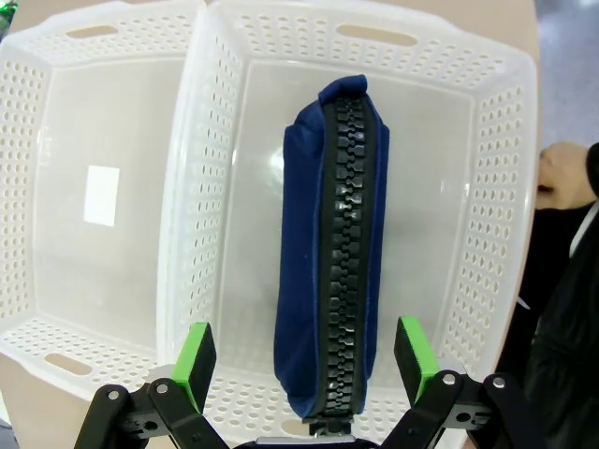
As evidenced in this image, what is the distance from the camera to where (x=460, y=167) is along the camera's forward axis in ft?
0.790

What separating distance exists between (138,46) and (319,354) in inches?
10.49

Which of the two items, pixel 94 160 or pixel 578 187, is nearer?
pixel 94 160

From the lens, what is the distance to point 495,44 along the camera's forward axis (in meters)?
0.165

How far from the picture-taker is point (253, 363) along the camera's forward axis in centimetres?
26.8

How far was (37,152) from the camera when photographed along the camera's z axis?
0.857ft

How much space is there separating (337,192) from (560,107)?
1496 millimetres

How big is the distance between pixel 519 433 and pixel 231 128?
0.812 ft

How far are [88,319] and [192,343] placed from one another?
0.230 m

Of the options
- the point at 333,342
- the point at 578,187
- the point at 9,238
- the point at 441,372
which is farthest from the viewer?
the point at 578,187

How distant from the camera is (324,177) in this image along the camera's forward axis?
0.163m

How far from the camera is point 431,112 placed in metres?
0.241

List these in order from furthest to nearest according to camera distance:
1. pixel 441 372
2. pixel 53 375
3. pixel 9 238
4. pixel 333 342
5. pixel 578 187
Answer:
pixel 578 187, pixel 9 238, pixel 53 375, pixel 333 342, pixel 441 372

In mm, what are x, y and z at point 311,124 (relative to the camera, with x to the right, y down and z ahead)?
(7, -66, 203)

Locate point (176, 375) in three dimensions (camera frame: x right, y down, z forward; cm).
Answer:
(-4.1, 4.8, 10.1)

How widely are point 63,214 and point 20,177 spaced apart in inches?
2.47

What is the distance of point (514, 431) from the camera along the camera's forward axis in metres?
0.066

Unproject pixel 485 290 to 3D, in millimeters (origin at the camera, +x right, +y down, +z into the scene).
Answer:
(124, 39, 203)

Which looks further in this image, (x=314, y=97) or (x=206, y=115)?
(x=314, y=97)

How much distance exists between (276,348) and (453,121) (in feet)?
0.735

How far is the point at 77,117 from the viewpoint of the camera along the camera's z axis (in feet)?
0.841

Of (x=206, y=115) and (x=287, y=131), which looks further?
(x=287, y=131)

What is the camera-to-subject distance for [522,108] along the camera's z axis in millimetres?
172
